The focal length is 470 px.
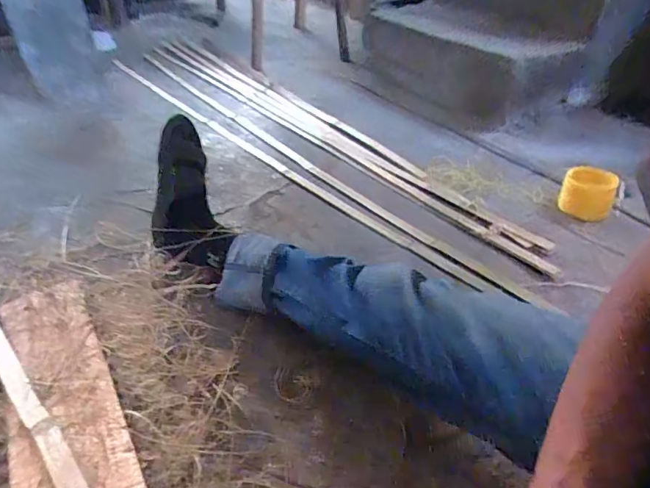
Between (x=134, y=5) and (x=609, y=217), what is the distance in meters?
2.108

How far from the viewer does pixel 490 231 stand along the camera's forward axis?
91.0 cm

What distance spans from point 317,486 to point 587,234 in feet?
2.281

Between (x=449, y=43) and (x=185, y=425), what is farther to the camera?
(x=449, y=43)

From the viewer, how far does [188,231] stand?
81.3 centimetres

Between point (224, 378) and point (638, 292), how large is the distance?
1.598ft

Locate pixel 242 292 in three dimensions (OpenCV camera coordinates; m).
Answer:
(-0.129, 0.075, 0.738)

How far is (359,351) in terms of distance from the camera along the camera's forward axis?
0.576 meters

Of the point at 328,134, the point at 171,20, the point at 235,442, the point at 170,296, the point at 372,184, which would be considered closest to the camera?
the point at 235,442

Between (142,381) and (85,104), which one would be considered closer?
(142,381)

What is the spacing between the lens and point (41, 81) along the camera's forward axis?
4.215ft

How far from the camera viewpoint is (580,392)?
0.359 meters

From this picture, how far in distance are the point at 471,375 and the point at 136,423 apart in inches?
14.95

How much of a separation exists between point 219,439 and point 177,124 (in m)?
0.556

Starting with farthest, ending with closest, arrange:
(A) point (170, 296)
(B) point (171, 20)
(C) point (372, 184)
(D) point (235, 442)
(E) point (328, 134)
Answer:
(B) point (171, 20) → (E) point (328, 134) → (C) point (372, 184) → (A) point (170, 296) → (D) point (235, 442)

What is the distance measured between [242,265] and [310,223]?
25.8cm

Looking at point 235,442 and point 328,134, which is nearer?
point 235,442

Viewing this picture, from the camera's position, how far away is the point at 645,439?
0.348m

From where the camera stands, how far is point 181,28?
192.4 cm

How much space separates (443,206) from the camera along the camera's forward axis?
39.76 inches

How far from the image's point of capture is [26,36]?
4.105ft

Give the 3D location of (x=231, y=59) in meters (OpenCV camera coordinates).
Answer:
(-0.338, -0.669, 1.707)

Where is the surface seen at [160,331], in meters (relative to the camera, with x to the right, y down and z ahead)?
(-0.234, 0.124, 0.672)
